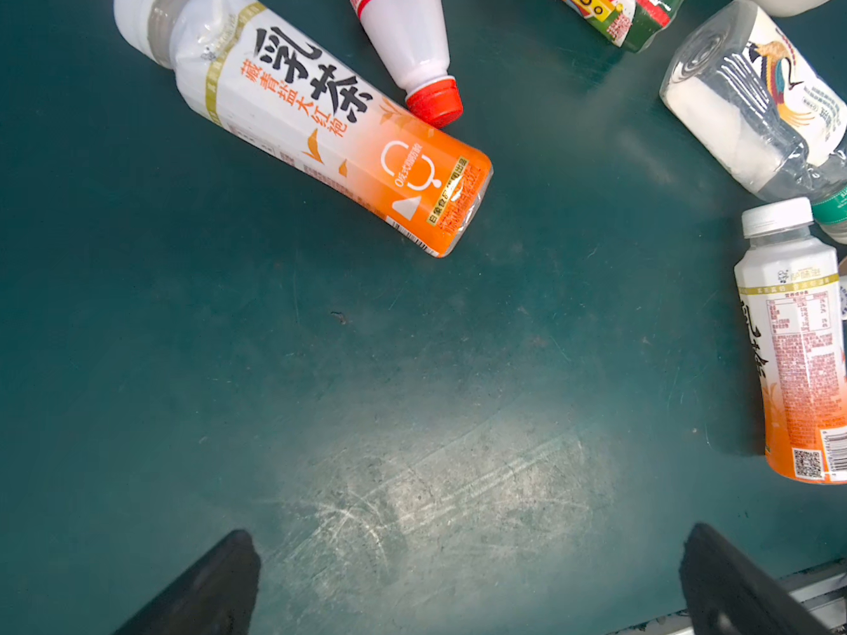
**To back off from the orange-and-white bottle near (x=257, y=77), should the gripper slide right or left?**
right

**Does the gripper overshoot the orange-and-white bottle with its fingertips when it advances 310 millimeters in its pointing direction?**
yes

